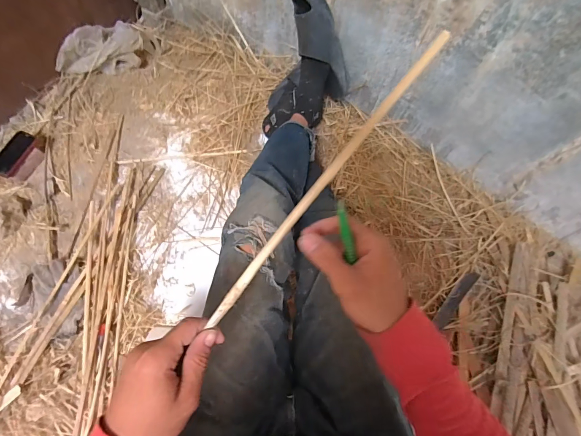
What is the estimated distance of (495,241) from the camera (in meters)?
0.909

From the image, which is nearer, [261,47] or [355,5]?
[355,5]

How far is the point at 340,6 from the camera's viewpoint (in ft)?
2.664

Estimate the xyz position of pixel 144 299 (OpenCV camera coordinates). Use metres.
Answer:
(-0.369, 0.206, 0.803)

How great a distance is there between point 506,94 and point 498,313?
0.523m

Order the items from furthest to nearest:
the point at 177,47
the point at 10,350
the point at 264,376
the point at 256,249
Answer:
the point at 177,47, the point at 10,350, the point at 256,249, the point at 264,376

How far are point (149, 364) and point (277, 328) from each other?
0.251 m

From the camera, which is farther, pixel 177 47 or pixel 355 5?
pixel 177 47

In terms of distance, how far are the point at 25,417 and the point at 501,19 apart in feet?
4.250

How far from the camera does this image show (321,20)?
2.497 feet

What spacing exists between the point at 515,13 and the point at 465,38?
10.0cm

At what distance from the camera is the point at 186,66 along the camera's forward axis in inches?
43.38

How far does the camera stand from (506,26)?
65.2 cm

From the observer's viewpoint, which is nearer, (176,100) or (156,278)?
(156,278)

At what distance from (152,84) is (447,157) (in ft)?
3.151

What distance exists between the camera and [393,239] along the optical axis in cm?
90.6

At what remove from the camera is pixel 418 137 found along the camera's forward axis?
0.975 metres

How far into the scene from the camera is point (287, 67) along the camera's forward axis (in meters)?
1.044

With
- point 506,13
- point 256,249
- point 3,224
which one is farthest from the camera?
point 3,224

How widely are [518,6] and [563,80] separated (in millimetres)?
180

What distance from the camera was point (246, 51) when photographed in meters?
1.044

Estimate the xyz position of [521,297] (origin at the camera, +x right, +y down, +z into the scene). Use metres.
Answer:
(0.577, 0.201, 0.808)

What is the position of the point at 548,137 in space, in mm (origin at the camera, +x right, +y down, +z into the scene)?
(603, -187, 769)
